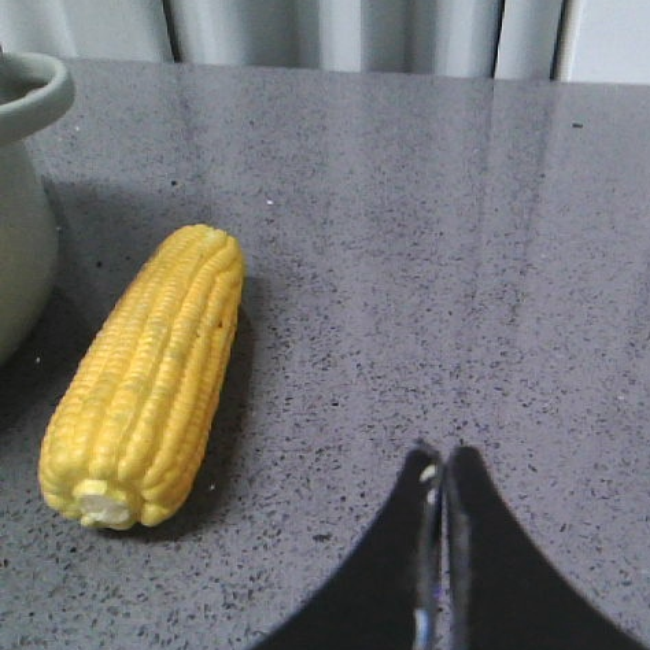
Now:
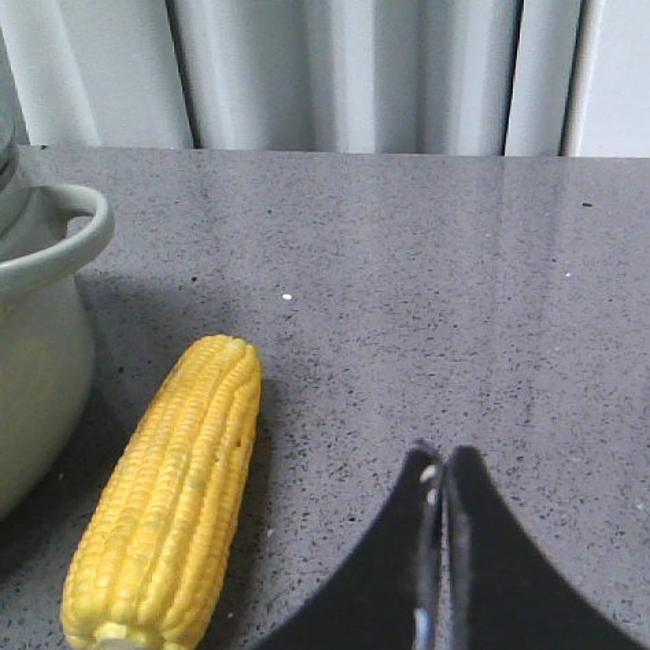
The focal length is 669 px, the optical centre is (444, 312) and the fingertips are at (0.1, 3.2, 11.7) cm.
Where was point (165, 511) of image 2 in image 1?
[145, 377]
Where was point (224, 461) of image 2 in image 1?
[205, 338]
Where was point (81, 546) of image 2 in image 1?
[58, 409]
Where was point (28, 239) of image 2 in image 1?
out of view
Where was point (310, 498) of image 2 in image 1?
[293, 385]
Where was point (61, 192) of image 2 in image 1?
[18, 61]
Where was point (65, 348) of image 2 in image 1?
[27, 230]
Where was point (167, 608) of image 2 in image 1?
[148, 466]
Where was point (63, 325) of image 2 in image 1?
[24, 205]
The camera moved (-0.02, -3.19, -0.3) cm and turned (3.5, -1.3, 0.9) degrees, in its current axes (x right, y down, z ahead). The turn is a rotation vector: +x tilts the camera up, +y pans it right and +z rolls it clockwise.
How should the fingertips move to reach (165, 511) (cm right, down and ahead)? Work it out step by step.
In image 1: (145, 377)
Lens distortion: small
Without the rotation = (145, 377) rotated by (-3.5, 1.3, -0.9) degrees = (162, 422)
Disparity in y = 422 − 511 = -89 px
Pixels from centre = 422 − 312 = 110 px
Depth = (focal length × move down − pixels from centre × move ahead) ÷ disparity = (669 × (-3.19) − 110 × (-0.3)) ÷ (-89) = (-2134.11 − (-33)) ÷ (-89) = -2101.11 ÷ (-89) = 23.6 cm
Right of the camera ≈ -9.7 cm
Down from the camera ≈ 6.9 cm
From the fingertips = (right, down, depth) − fingertips = (-9.7, 6.9, 23.6) − (0.1, 3.2, 11.7) = (-9.8, 3.7, 11.9) cm
Between the fingers? no
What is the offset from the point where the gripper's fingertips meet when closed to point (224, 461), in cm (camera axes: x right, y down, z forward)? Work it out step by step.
In image 1: (205, 338)
Lens distortion: small
Without the rotation = (205, 338) rotated by (-3.5, 1.3, -0.9) degrees = (222, 382)
Disparity in y = 382 − 461 = -79 px
Pixels from centre = 382 − 312 = 70 px
Depth = (focal length × move down − pixels from centre × move ahead) ÷ disparity = (669 × (-3.19) − 70 × (-0.3)) ÷ (-79) = (-2134.11 − (-21)) ÷ (-79) = -2113.11 ÷ (-79) = 26.7 cm
Right of the camera = (x − centre x) × depth ÷ focal length = (224 − 444) × 26.7 ÷ 669 = -8.8 cm
Down from the camera = (y − centre y) × depth ÷ focal length = (461 − 312) × 26.7 ÷ 669 = 5.9 cm
From the fingertips = (right, down, depth) − fingertips = (-8.8, 5.9, 26.7) − (0.1, 3.2, 11.7) = (-8.9, 2.7, 15.0) cm
Between the fingers? no
